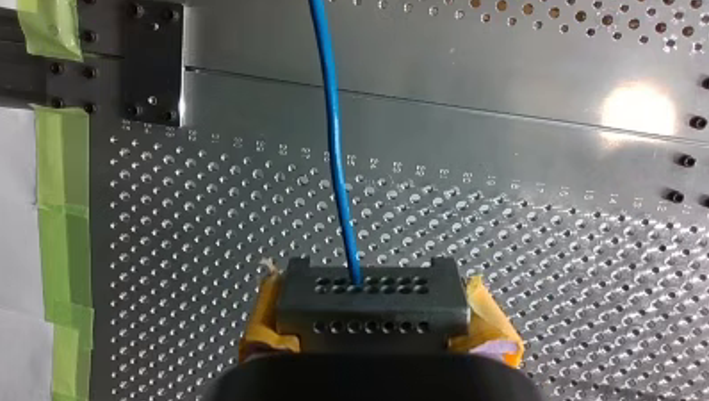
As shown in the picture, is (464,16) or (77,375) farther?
(77,375)

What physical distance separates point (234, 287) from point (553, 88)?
1.080ft

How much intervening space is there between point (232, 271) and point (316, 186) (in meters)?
0.117

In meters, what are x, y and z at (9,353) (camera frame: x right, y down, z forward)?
(-0.360, 0.160, 0.560)

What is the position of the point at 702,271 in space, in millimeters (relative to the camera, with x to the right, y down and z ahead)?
(295, 60, 449)

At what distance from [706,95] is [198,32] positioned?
405 millimetres

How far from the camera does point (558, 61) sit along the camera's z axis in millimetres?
421

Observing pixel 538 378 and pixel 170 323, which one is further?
pixel 170 323

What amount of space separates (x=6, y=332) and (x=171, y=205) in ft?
0.788

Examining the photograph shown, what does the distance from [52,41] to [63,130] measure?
0.075 m

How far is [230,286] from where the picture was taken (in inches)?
19.86

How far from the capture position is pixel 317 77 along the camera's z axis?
0.447 meters

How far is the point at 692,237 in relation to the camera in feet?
1.454

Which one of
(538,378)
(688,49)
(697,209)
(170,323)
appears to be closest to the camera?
(688,49)

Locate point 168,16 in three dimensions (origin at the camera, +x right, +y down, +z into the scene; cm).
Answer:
(-15.1, -14.8, 44.4)

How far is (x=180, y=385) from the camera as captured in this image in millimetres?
541

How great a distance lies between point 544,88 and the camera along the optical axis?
427mm

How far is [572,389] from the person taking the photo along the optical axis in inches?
19.30

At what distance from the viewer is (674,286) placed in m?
0.455

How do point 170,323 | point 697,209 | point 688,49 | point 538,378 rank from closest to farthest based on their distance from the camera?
1. point 688,49
2. point 697,209
3. point 538,378
4. point 170,323

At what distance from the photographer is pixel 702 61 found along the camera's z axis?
408mm

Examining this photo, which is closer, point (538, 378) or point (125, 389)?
point (538, 378)

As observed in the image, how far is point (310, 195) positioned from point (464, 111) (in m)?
0.149
